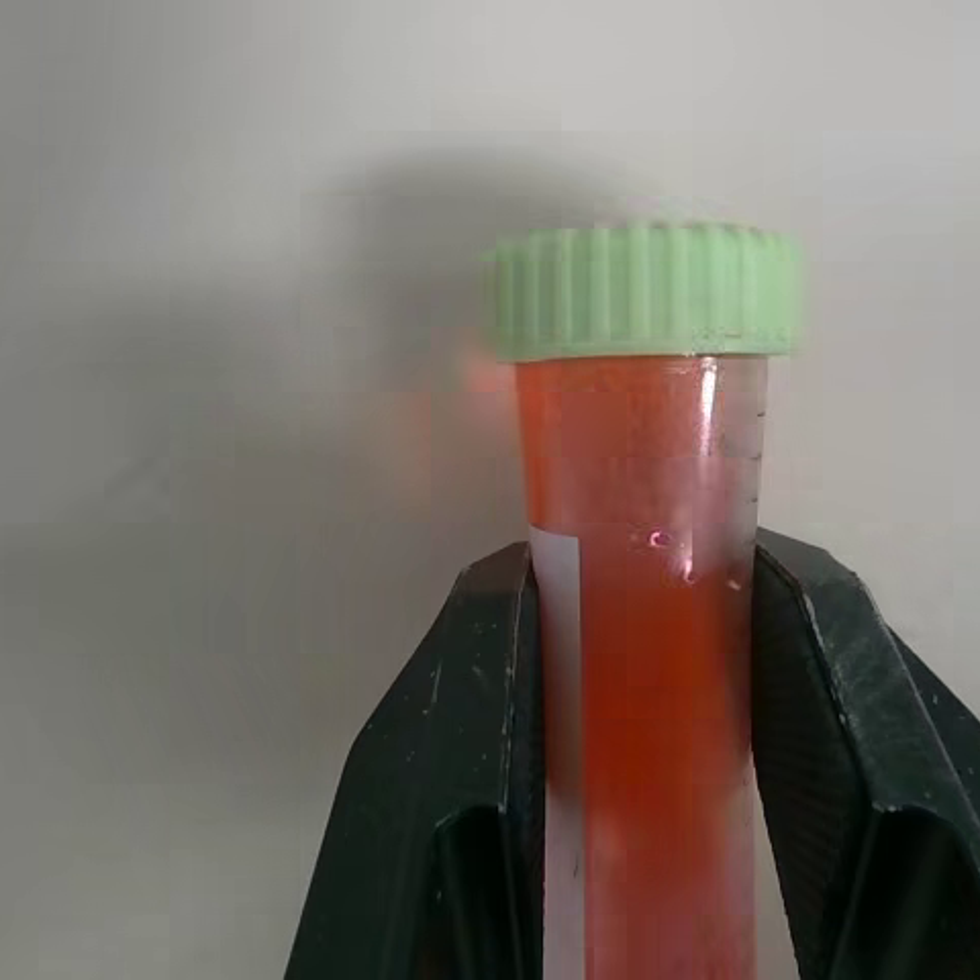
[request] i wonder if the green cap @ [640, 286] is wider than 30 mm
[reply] no
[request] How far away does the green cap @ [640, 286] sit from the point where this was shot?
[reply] 7.2 cm
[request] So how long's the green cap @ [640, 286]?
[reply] 2.9 cm
